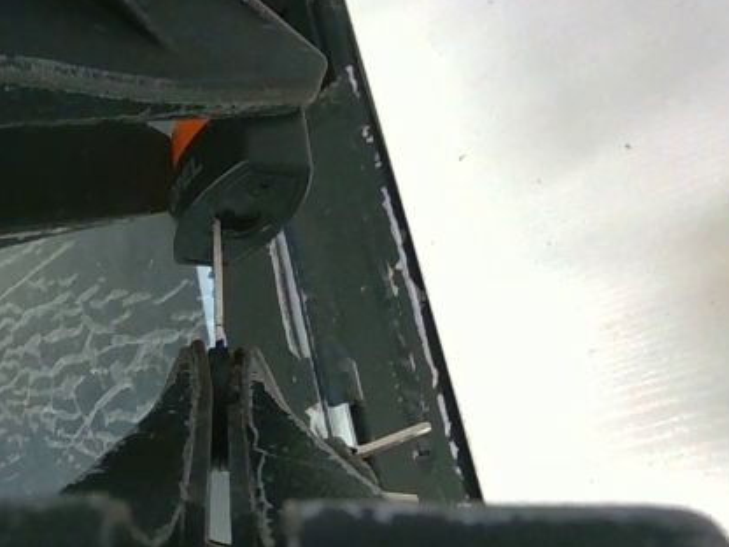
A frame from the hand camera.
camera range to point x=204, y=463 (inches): 3.4
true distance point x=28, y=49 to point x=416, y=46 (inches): 10.9
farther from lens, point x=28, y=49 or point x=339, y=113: point x=339, y=113
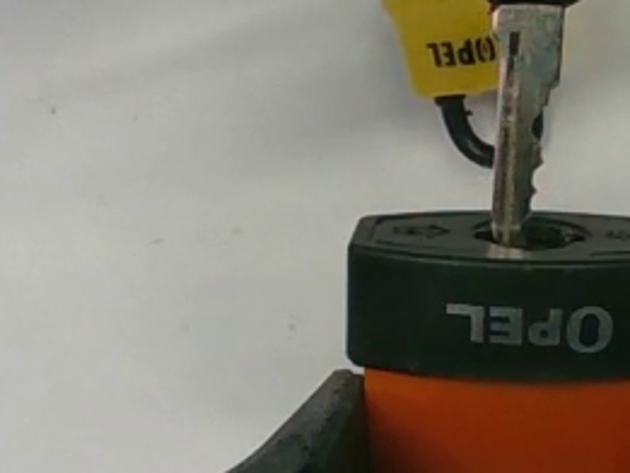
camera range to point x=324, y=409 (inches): 4.9
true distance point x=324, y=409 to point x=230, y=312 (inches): 12.8
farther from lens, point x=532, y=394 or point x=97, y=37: point x=97, y=37
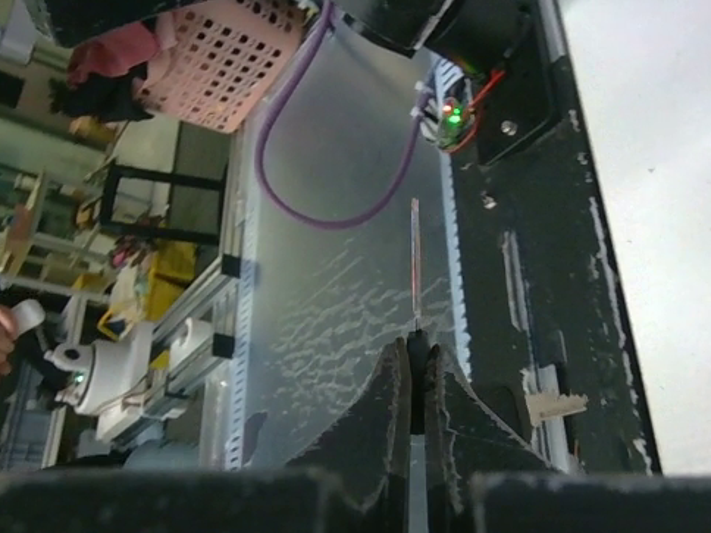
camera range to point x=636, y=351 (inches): 12.5
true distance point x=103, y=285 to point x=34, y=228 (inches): 19.5
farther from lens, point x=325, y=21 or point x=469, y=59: point x=325, y=21
